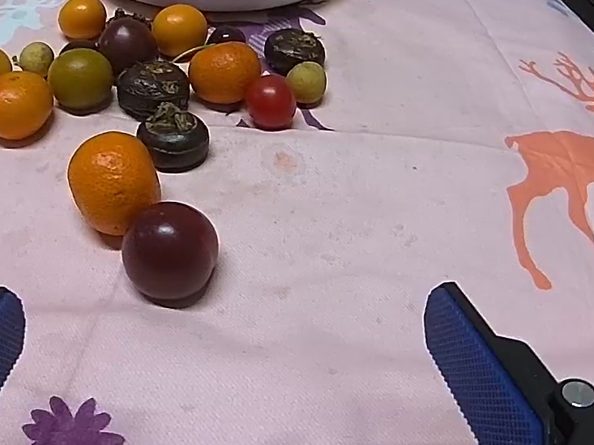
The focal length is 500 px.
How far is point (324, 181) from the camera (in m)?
0.251
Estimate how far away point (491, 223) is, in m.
0.228
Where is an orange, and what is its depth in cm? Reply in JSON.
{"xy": [113, 181], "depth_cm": 20.0}
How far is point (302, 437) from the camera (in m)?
0.142
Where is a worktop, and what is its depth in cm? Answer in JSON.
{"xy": [305, 408], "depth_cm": 15.1}
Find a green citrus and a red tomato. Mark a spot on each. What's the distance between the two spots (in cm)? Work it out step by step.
Green citrus: pixel (80, 79), depth ~ 27.9 cm
Red tomato: pixel (270, 101), depth ~ 27.6 cm
Offset in the image plane ~ 11.0 cm
Depth offset = 27.9 - 27.6 = 0.3 cm
Total distance = sqrt(offset in the image plane**2 + depth offset**2) = sqrt(11.0**2 + 0.3**2) = 11.0 cm
